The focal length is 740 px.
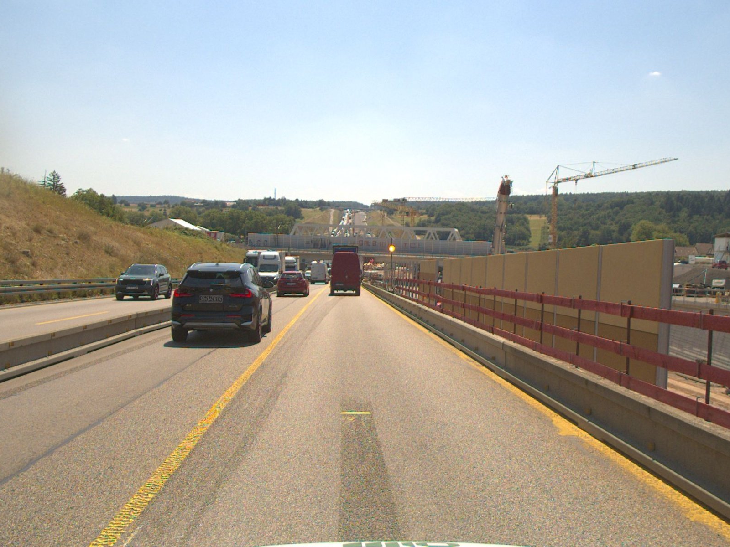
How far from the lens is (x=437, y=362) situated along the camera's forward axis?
12.7m

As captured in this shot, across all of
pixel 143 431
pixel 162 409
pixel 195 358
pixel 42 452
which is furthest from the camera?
pixel 195 358

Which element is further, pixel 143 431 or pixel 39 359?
pixel 39 359

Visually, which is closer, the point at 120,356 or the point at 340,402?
the point at 340,402

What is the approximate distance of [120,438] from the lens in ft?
21.7

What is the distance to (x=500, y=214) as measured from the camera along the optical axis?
223 feet

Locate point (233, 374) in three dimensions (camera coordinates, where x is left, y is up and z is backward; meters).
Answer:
(1.92, -1.41, -10.78)

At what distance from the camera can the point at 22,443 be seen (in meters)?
6.51

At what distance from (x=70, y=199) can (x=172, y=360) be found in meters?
63.5

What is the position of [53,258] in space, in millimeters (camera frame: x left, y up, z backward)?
(20209, 948, -47628)

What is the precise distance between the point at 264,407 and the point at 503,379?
4.00m

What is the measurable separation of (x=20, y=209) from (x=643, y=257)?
46817 millimetres

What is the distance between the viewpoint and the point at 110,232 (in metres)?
72.3

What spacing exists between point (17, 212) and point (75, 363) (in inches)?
1823

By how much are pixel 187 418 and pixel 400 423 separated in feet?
7.11

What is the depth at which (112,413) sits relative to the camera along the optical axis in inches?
306

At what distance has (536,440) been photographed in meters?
6.87

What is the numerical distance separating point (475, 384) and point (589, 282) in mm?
17163

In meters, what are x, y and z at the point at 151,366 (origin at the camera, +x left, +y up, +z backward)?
(3.35, -1.39, -11.53)

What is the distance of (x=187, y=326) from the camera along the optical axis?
558 inches

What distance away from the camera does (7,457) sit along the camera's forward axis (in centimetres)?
593

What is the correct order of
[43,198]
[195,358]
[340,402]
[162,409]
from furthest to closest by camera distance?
[43,198], [195,358], [340,402], [162,409]

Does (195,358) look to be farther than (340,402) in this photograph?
Yes
